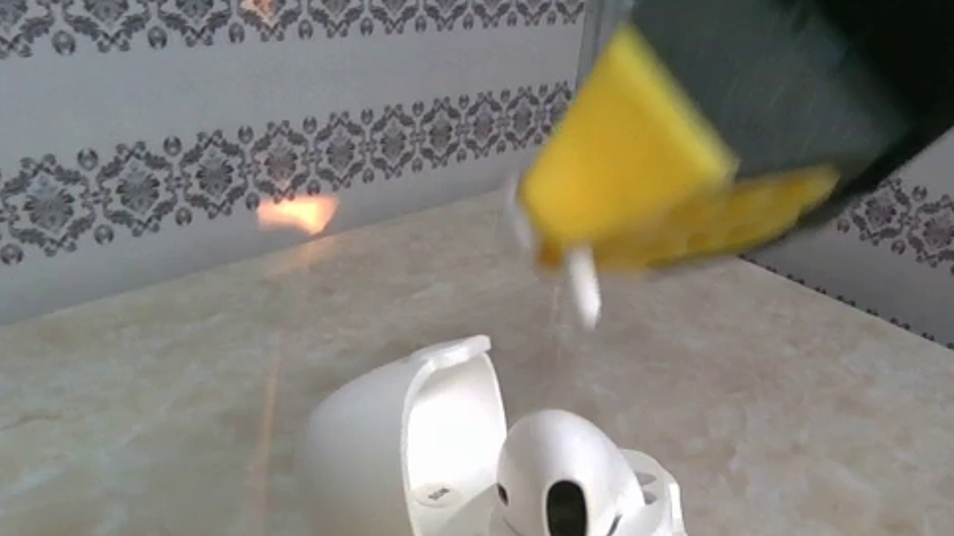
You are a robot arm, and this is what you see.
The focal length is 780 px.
If a tool sweeps the lid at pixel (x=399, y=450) leftward in the camera image, does the lid get closer to the earbud at pixel (x=568, y=485)?
Answer: No
Suppose the lid slid a tiny bit right within the picture. Would its on-screen distance from the earbud at pixel (x=568, y=485) grow?
Answer: No
